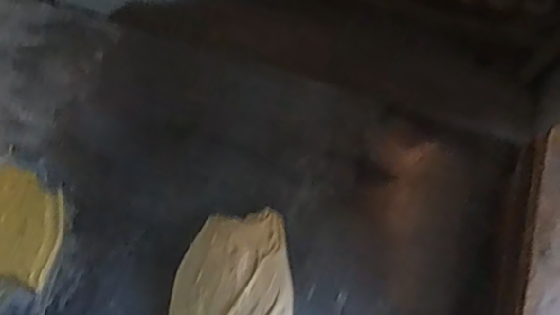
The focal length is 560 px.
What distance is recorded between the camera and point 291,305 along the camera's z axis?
62.0 cm

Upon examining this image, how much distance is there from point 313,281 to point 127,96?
0.350 meters

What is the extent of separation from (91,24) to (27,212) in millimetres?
294

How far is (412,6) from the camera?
188.2cm

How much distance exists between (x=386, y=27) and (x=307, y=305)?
4.846 feet

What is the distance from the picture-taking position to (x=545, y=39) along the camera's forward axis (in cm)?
170.3

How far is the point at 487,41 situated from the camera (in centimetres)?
180.7

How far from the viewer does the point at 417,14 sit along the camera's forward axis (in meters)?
1.881

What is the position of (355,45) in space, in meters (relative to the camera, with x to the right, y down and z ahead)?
(0.255, -0.382, 2.014)

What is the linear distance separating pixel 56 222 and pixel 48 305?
97 millimetres

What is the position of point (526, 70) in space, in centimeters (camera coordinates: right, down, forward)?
(73.2, -25.1, 176.7)

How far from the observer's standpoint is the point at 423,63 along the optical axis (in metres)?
1.922

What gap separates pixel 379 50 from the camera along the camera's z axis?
6.496ft

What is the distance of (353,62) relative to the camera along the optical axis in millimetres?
2026

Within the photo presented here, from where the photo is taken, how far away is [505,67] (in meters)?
1.801

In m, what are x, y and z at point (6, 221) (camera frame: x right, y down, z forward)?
(-0.325, 0.076, 0.636)
